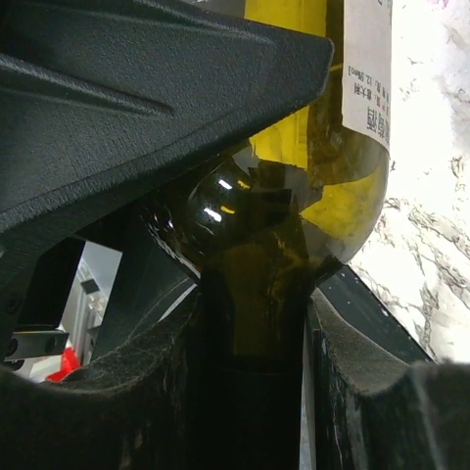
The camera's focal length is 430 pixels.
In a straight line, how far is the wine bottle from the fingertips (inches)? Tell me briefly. Straight-line range from the fingertips to the wine bottle: 2.0 inches.
